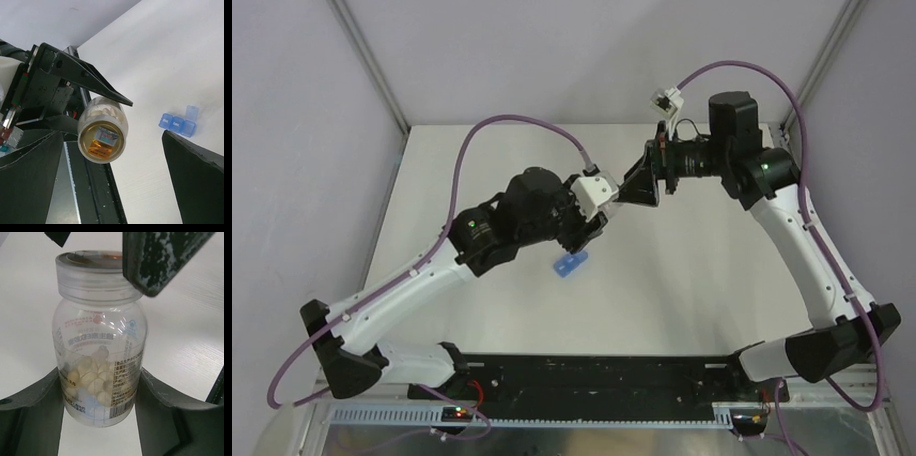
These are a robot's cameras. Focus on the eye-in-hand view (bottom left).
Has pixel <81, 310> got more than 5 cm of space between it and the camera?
Yep.
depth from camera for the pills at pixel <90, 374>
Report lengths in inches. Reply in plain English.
From the viewpoint of this photo, the pills at pixel <90, 374> is 3.5 in away.
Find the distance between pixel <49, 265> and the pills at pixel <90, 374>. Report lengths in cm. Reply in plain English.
As the crow flies, pixel <49, 265> to the pills at pixel <90, 374> is 51.3 cm.
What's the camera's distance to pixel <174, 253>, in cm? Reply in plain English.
Along the camera's viewing axis, pixel <174, 253> is 5.0 cm out.
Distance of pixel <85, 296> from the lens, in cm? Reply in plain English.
The camera sees pixel <85, 296> at a depth of 6.9 cm.
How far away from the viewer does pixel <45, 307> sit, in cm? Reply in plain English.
The z-distance from the camera to pixel <45, 307> is 48.7 cm.
